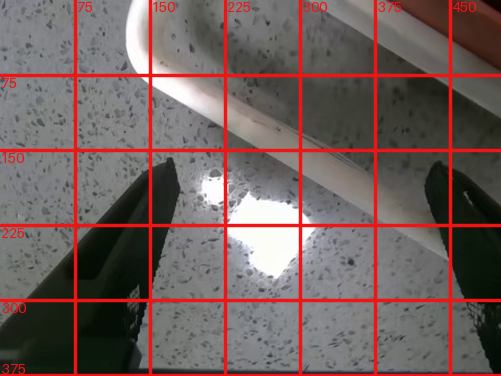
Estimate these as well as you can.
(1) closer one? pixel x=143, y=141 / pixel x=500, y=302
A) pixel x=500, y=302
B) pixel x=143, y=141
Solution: A) pixel x=500, y=302
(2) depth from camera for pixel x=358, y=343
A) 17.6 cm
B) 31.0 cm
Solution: A) 17.6 cm
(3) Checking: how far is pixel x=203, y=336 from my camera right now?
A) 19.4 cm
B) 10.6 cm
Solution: A) 19.4 cm
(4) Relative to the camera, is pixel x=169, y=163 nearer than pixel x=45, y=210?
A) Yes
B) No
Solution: A) Yes
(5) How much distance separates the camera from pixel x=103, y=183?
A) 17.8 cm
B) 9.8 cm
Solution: A) 17.8 cm
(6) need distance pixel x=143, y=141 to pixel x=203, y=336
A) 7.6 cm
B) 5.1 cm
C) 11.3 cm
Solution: C) 11.3 cm
